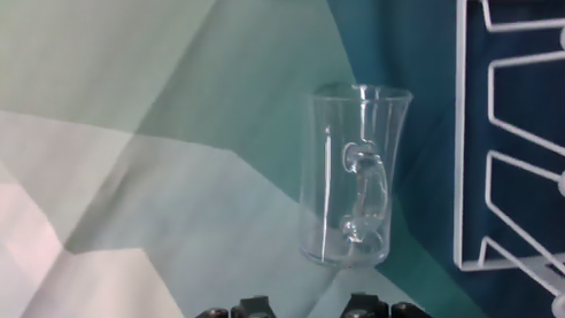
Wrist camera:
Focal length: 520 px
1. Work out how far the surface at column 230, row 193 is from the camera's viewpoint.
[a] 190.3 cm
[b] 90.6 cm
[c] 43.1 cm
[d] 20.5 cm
c
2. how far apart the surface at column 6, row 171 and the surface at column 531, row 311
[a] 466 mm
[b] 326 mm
a
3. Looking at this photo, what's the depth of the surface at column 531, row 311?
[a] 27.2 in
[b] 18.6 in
b
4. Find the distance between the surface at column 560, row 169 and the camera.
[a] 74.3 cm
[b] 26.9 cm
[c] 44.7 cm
c
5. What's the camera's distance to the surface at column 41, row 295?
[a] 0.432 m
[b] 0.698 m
a
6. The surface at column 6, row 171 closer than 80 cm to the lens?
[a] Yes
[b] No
a
